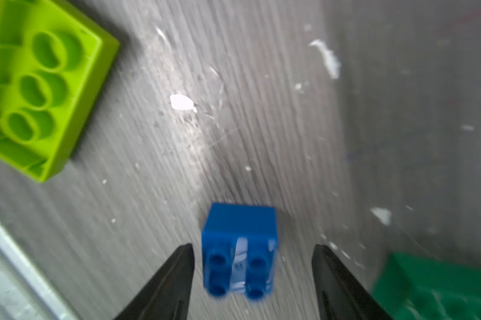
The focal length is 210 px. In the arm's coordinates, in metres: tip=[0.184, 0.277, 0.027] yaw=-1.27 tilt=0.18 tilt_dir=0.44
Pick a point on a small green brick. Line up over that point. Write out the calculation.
Small green brick: at (422, 288)
Going straight down, the gripper lands at: (258, 255)
Error right in the picture ~ 0.074 m
Error up in the picture ~ -0.010 m
Picture right, in the arm's axes = (cos(yaw), sin(yaw)) = (cos(-1.27), sin(-1.27)) = (0.296, -0.955)
Picture up, in the arm's axes = (-sin(yaw), cos(yaw)) = (0.955, 0.296)
Move = error right * picture right + error up * picture up = 0.074 * (0.296, -0.955) + (-0.010) * (0.955, 0.296) = (0.012, -0.074) m
New position = tip + move = (0.184, 0.277) + (0.012, -0.074) = (0.196, 0.203) m
Length of the move = sqrt(0.012**2 + (-0.074)**2) = 0.075 m
Lined up before the move (within 0.02 m)? 0.075 >= 0.02, so no
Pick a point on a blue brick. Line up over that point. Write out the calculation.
Blue brick: at (240, 236)
Going straight down, the gripper lands at: (258, 255)
Error right in the picture ~ -0.008 m
Error up in the picture ~ 0.015 m
Picture right, in the arm's axes = (cos(yaw), sin(yaw)) = (cos(-1.27), sin(-1.27)) = (0.296, -0.955)
Picture up, in the arm's axes = (-sin(yaw), cos(yaw)) = (0.955, 0.296)
Move = error right * picture right + error up * picture up = -0.008 * (0.296, -0.955) + 0.015 * (0.955, 0.296) = (0.012, 0.012) m
New position = tip + move = (0.184, 0.277) + (0.012, 0.012) = (0.196, 0.289) m
Length of the move = sqrt(0.012**2 + 0.012**2) = 0.017 m
Lined up before the move (within 0.02 m)? 0.017 < 0.02, so yes
